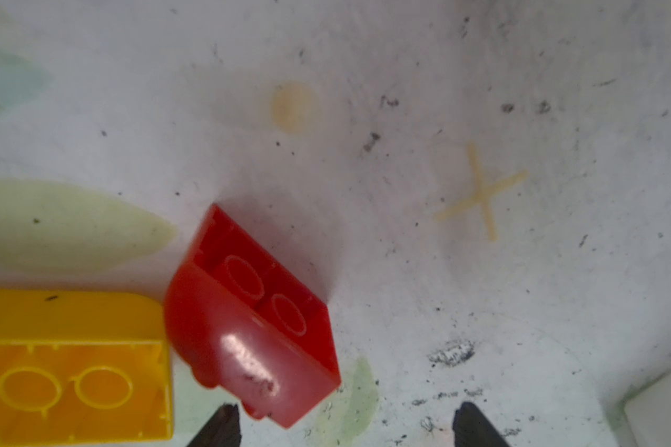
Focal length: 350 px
[request] In the camera image, which side of the hand is the small red lego at (249,319) on: right or left?
[reply] left
[request] With respect to the small red lego at (249,319), is the yellow brick at (14,368) on the right or the left as seen in the photo?
[reply] left
